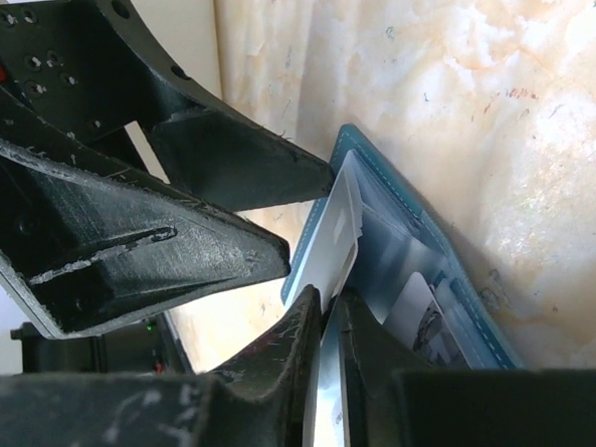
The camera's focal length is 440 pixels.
Input: Depth reading at the card located at (347, 268)?
Output: 5.7 inches
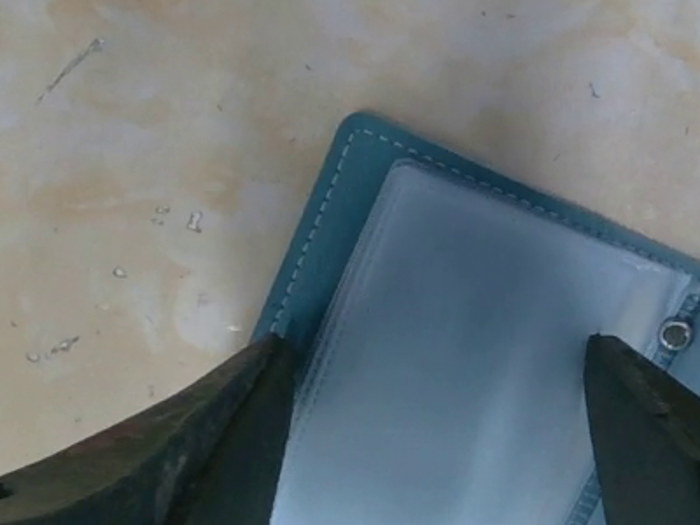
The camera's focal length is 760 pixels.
Input: Depth reading at the point at (340, 384)?
Output: 6.3 inches
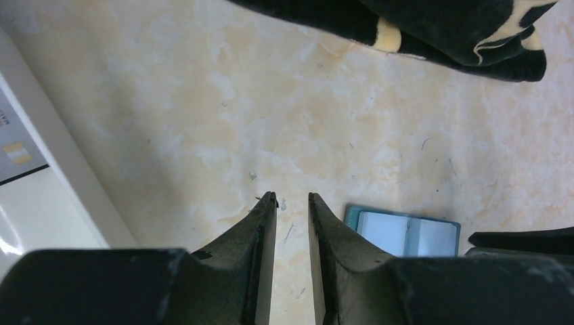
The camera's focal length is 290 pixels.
Input: Depth reading at the point at (494, 101)?
Output: 15.5 inches
